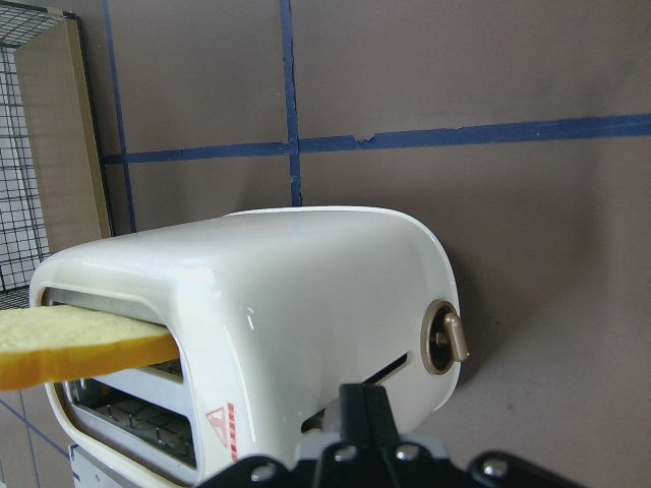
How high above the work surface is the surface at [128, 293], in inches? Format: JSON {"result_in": 6.4}
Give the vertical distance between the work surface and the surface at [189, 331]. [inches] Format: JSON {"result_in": 6.4}
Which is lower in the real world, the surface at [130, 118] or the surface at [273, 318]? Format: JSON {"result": "surface at [130, 118]"}
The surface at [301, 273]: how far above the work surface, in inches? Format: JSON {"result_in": 4.8}
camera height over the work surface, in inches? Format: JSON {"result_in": 10.4}
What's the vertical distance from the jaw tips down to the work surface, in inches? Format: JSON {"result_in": 5.7}
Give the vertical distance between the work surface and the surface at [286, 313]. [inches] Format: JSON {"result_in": 5.5}
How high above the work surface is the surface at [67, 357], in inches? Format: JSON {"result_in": 7.7}
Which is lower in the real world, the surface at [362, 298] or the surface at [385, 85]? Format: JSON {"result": "surface at [385, 85]"}
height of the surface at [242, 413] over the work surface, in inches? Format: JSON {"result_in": 6.4}
